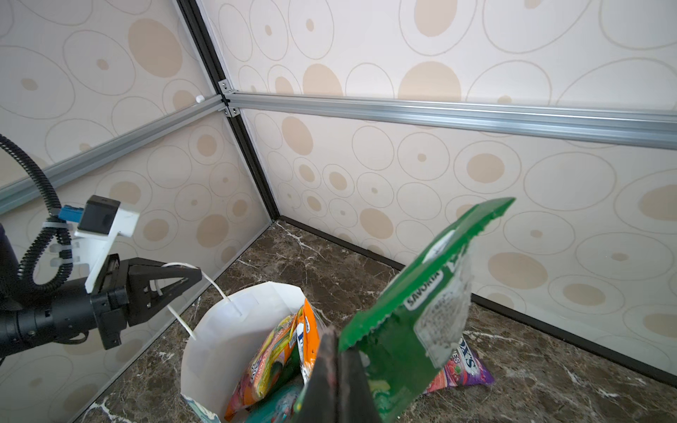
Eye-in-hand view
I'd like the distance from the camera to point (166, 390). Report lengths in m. Approximately 0.537 m.
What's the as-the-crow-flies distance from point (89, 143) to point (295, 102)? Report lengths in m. Approximately 0.425 m.
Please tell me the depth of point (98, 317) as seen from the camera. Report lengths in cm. Approximately 24.4 cm.
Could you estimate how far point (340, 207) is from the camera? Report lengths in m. Approximately 0.722 m.
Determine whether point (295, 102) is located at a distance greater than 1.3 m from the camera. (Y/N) N.
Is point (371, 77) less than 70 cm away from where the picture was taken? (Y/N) Y.
